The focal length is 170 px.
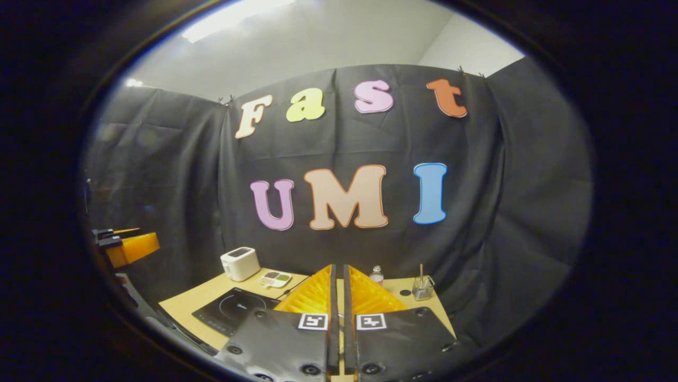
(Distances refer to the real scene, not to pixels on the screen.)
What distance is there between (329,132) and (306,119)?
160 millimetres

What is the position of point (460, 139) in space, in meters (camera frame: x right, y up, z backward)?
(0.574, 0.302, -0.625)

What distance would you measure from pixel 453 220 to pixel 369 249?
0.44 meters

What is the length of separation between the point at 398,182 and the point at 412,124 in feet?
1.05

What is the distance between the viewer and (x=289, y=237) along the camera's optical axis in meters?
0.86

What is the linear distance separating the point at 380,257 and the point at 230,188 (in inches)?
39.04

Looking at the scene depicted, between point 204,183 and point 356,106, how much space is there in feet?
3.44

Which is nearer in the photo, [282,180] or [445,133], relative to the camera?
[445,133]

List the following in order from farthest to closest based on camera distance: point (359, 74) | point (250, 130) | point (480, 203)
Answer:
point (250, 130) → point (359, 74) → point (480, 203)

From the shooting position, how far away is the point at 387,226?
29.73 inches

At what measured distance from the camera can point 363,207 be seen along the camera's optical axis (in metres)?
0.77

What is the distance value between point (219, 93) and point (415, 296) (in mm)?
2152

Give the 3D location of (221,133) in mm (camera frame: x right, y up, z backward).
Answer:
(-847, 493, -922)

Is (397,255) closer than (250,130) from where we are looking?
Yes

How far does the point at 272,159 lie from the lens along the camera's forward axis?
2.753 feet

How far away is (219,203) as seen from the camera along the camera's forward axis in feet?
3.10

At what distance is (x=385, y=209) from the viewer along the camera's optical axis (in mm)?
750

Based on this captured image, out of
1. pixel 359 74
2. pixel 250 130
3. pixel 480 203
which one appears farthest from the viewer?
pixel 250 130

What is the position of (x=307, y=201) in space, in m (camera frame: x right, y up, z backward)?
(-0.161, -0.039, -0.822)

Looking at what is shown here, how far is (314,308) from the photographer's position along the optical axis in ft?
0.25

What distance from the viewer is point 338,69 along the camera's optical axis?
28.98 inches

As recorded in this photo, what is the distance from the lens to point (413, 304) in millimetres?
527
